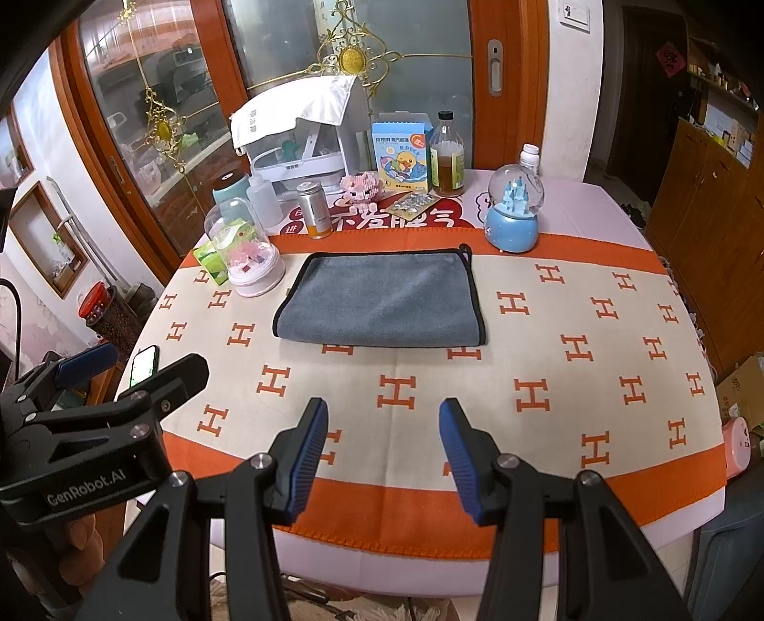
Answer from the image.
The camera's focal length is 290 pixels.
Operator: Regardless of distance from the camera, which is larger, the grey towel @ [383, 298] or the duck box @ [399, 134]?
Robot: the grey towel
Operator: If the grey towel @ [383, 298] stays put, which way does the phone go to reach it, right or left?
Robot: right
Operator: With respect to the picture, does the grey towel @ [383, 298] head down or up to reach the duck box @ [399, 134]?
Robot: up
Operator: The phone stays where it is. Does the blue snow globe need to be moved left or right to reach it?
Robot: left
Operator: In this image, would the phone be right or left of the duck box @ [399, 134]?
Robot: left
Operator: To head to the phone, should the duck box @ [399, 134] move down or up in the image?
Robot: down
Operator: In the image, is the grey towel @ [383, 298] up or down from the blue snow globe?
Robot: down
